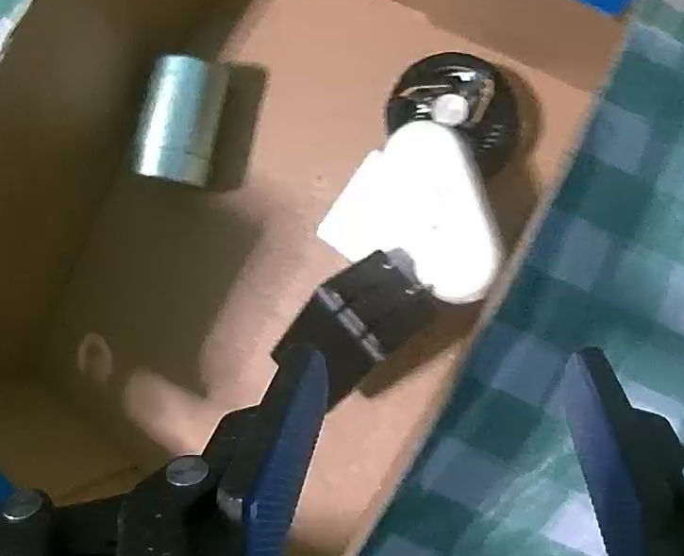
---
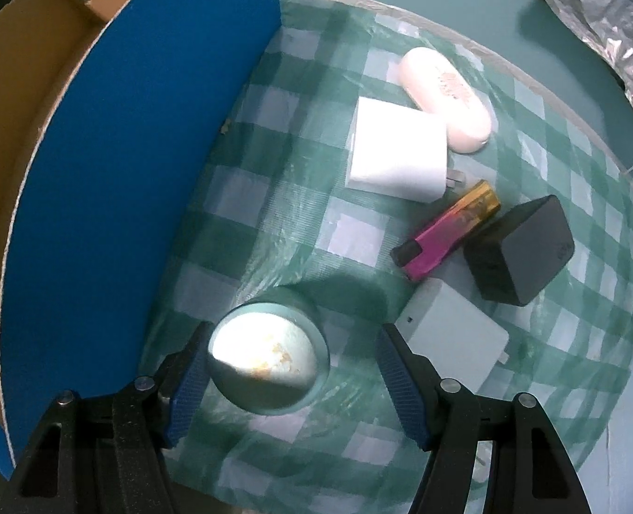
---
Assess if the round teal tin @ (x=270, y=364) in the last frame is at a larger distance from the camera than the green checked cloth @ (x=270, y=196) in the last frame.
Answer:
no
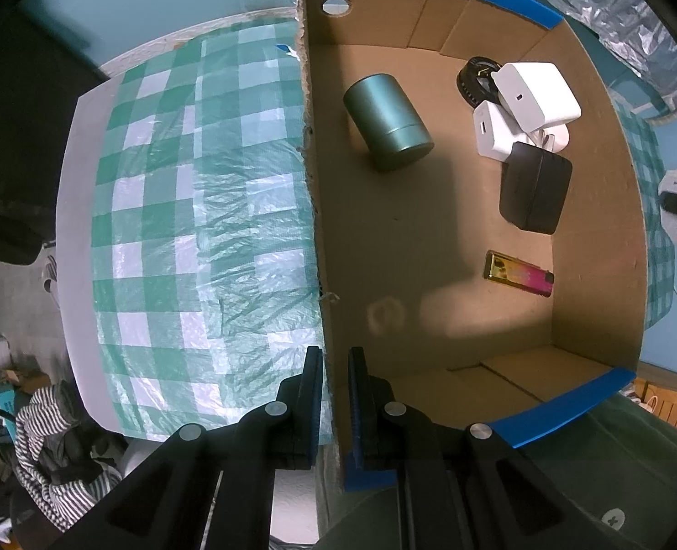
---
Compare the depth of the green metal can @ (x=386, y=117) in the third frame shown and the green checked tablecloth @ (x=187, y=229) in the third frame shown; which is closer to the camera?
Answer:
the green metal can
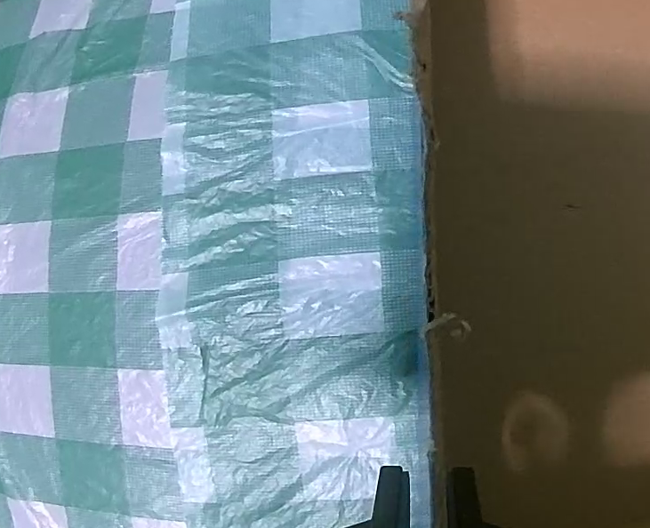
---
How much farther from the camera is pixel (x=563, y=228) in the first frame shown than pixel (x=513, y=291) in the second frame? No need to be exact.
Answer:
13 cm
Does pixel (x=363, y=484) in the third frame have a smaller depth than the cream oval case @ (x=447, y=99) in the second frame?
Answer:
yes
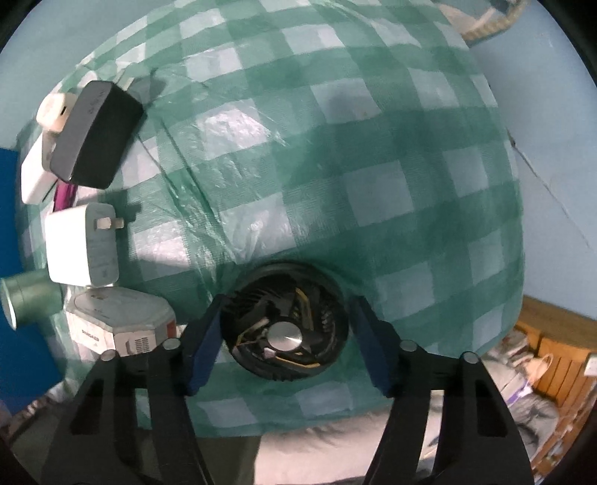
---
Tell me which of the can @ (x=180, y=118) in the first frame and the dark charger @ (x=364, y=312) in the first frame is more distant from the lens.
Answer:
the can
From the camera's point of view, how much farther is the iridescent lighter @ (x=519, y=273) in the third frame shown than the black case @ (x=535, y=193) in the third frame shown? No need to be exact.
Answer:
4 cm
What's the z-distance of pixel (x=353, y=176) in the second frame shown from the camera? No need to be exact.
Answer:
13 cm
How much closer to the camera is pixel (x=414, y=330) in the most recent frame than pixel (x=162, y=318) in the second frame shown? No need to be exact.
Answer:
3 cm
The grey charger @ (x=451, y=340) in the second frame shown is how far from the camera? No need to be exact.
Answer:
13 cm
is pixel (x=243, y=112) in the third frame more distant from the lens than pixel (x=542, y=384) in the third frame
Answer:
yes
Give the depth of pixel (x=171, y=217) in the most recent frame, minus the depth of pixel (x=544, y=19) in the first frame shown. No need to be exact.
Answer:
-9 cm
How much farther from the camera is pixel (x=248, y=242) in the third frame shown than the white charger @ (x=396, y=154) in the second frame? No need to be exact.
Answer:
7 cm
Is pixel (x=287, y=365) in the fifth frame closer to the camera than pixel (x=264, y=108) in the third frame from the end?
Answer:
yes
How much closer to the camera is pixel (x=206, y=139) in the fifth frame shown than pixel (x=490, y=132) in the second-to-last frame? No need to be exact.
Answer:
8 cm
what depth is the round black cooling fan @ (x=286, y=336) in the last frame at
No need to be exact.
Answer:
9 cm
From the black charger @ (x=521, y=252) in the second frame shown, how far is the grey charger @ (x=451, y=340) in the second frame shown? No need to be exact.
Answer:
6 cm
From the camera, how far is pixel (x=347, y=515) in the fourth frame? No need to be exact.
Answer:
18 cm
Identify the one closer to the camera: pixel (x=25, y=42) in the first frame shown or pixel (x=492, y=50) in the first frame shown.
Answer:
pixel (x=25, y=42) in the first frame shown
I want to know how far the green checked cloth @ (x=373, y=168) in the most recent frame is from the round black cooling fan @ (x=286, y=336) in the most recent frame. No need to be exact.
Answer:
9 cm
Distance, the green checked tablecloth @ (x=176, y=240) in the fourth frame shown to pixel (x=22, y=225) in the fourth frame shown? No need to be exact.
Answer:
8 cm
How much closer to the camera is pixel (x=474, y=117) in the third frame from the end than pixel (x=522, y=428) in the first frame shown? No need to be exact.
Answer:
6 cm
